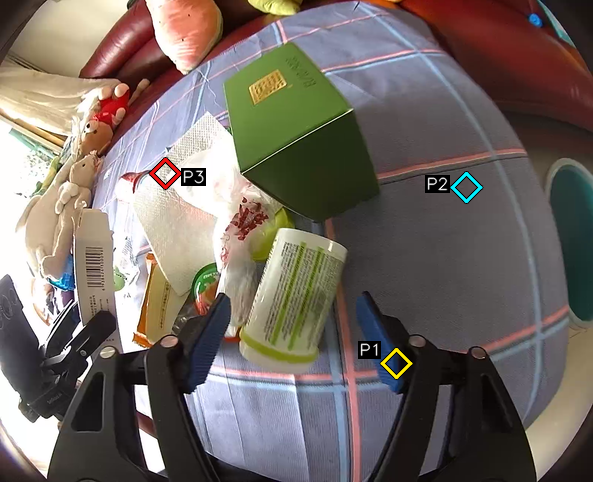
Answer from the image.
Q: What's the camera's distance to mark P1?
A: 65 mm
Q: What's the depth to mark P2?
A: 139 mm
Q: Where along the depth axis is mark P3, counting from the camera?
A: 206 mm
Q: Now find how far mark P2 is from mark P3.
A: 282 mm
